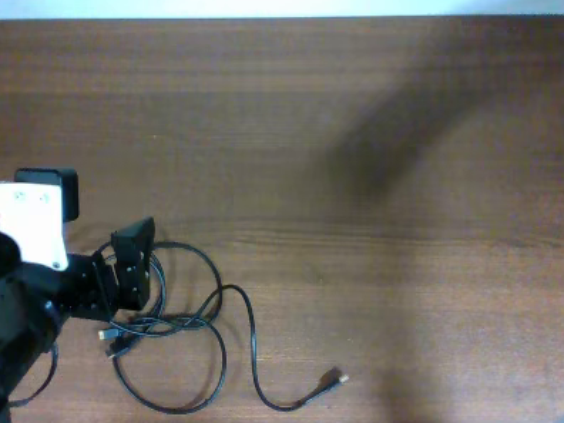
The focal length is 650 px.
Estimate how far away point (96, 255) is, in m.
0.505
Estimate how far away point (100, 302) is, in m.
0.524
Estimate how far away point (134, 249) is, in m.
0.518
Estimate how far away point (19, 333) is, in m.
0.462
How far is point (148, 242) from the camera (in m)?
0.578
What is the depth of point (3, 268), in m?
0.403
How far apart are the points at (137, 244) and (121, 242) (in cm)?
1.5
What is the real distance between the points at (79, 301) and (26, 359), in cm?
7.4
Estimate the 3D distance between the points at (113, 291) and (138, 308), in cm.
2.6
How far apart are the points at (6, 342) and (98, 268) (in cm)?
8.9
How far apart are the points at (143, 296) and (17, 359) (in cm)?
11.7
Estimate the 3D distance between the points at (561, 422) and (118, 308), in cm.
45.0
